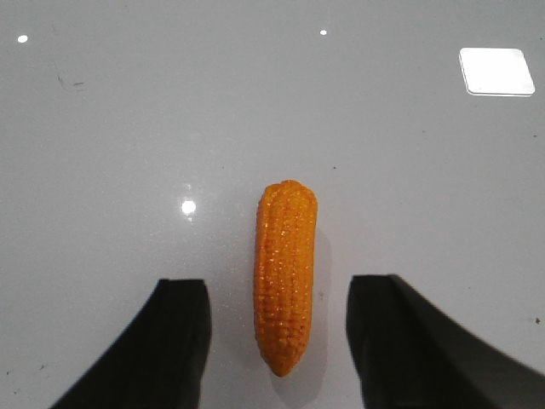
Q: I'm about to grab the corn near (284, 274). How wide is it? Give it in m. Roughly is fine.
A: about 0.04m
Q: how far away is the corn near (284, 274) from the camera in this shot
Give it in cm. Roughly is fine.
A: about 27cm
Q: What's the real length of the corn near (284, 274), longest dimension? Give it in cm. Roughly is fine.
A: about 13cm
